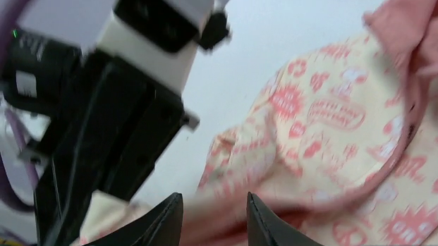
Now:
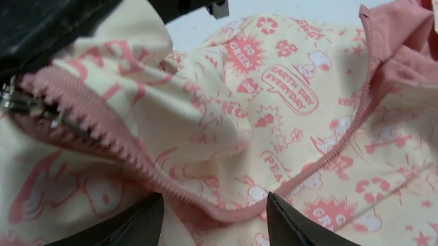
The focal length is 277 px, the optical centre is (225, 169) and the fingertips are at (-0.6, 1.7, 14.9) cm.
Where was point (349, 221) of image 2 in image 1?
out of view
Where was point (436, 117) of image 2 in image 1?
out of view
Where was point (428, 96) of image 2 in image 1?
out of view
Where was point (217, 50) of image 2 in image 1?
[261, 111]
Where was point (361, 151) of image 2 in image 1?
[432, 145]
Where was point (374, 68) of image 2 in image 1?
[404, 60]
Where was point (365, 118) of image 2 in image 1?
[422, 110]
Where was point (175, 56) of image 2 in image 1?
[232, 132]
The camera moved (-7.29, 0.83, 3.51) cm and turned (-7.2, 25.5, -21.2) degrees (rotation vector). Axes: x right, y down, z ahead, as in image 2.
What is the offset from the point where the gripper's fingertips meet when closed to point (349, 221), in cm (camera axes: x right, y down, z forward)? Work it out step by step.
In image 1: out of view, so can't triangulate
Depth ≈ 25.5 cm
Right of the camera = (x - centre x) · depth / focal length = (349 - 225) · 25.5 / 277 = 11.4 cm
Down from the camera = (y - centre y) · depth / focal length = (221 - 169) · 25.5 / 277 = 4.8 cm
From the fingertips = (right, down, depth) - fingertips = (11.4, 4.8, 25.5) - (-0.6, 1.7, 14.9) = (12.0, 3.1, 10.6) cm
Between the fingers? no
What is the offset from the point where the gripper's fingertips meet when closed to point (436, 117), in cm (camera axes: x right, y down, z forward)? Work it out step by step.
In image 1: out of view, so can't triangulate
Depth ≈ 26.5 cm
Right of the camera ≈ 20.4 cm
Down from the camera ≈ -5.0 cm
From the fingertips = (right, down, depth) - fingertips = (20.4, -5.0, 26.5) - (-0.6, 1.7, 14.9) = (21.0, -6.7, 11.6) cm
Between the fingers? no
